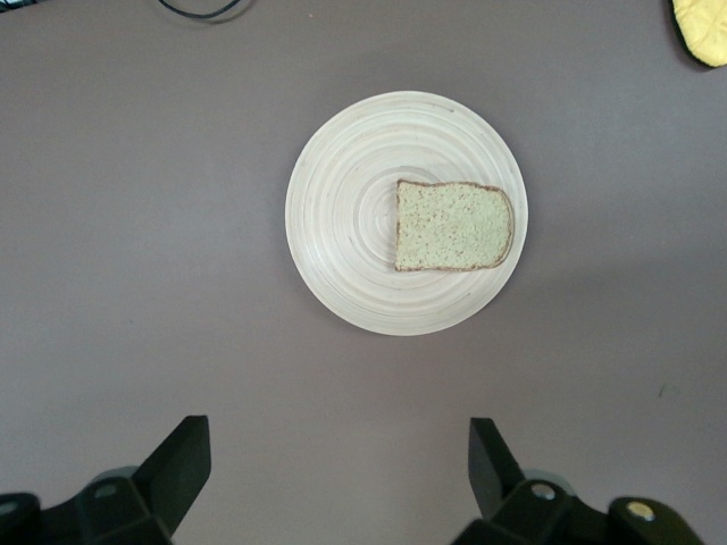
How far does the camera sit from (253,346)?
630mm

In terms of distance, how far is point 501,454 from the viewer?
123 mm

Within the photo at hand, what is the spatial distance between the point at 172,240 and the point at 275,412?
0.287 metres

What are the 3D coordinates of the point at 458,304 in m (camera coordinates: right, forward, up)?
(0.118, 0.568, -0.035)

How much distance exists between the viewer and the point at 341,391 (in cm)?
63.0

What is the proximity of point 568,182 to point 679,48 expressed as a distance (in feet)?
0.664

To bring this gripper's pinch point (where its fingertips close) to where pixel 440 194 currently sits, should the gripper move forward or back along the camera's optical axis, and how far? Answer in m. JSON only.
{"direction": "forward", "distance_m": 0.386}

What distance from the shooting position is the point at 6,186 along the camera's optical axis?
2.043 feet

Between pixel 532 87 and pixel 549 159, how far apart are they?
0.093 meters

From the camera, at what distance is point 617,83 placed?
54.8 centimetres

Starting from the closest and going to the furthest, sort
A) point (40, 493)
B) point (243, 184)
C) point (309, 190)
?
point (309, 190), point (243, 184), point (40, 493)

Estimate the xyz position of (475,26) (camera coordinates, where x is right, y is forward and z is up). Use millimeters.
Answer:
(137, 553, 317)

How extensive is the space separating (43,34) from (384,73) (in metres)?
0.463

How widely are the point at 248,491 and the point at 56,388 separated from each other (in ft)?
1.080

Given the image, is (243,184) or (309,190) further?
(243,184)

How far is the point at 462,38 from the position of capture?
55.6 cm

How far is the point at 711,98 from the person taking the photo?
0.543 m

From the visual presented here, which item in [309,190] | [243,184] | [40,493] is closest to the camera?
[309,190]

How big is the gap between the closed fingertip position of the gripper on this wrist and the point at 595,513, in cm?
8.8

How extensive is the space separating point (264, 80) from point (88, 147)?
26.6 centimetres

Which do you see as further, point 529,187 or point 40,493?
point 40,493

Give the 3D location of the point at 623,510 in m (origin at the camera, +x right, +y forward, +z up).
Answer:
(0.057, 0.097, -0.052)

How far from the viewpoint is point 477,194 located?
0.538 meters

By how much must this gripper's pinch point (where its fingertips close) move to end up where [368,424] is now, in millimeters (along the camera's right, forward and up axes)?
(12, 468, -149)

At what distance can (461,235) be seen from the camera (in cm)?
55.0

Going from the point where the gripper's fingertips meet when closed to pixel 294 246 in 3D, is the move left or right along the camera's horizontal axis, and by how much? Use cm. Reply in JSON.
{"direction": "left", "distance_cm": 8.3}

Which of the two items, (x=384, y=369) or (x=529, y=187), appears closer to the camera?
(x=529, y=187)
